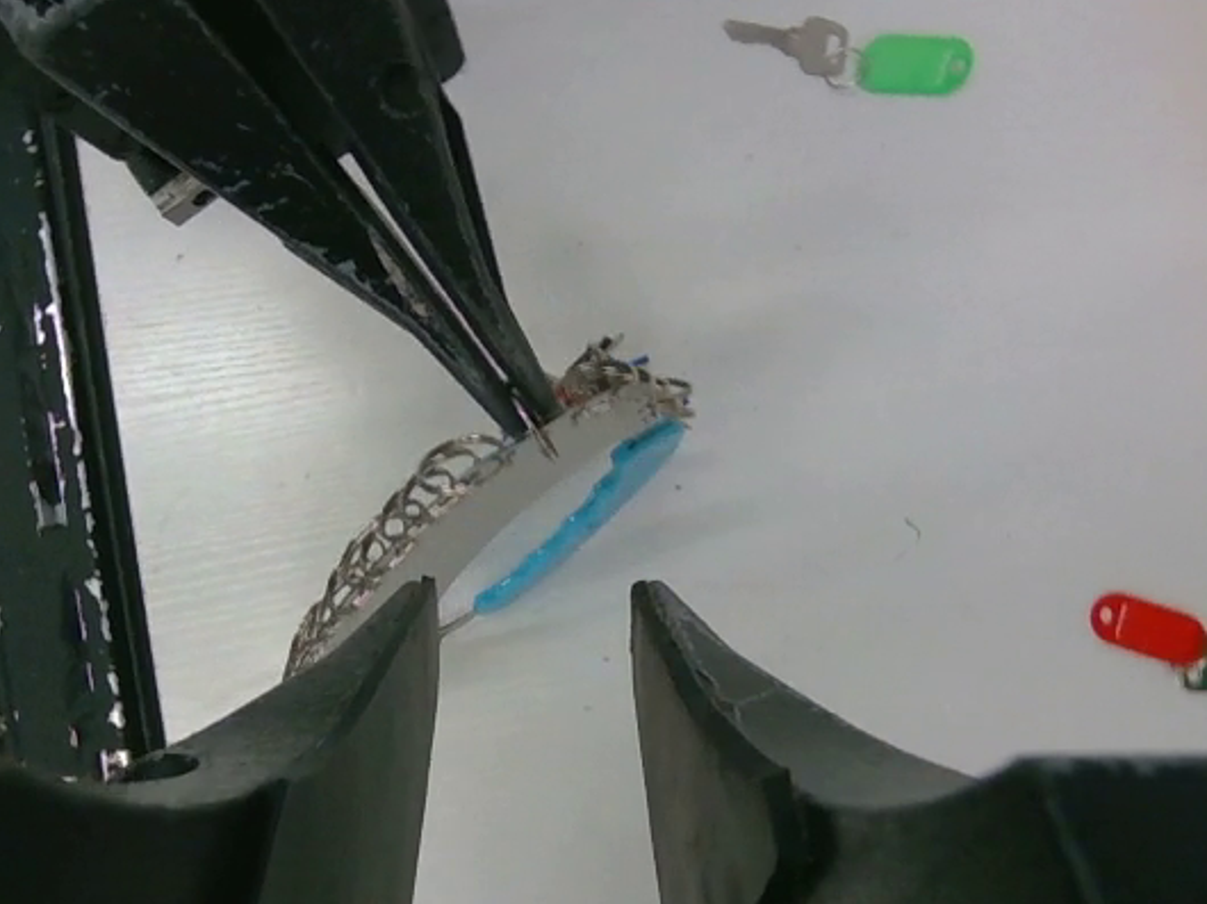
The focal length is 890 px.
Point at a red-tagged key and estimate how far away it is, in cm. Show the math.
Location: (1135, 625)
Endpoints: (1091, 610), (1206, 648)
Apparent size = sqrt((1206 - 1091)^2 + (648 - 610)^2) = 121 px
Physical size ≈ 4.9 cm
Distance from the camera = focal length * physical size / apparent size = 890 * 4.9 / 121 = 36.0 cm
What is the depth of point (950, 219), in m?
0.370
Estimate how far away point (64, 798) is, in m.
0.039
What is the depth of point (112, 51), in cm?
12.1
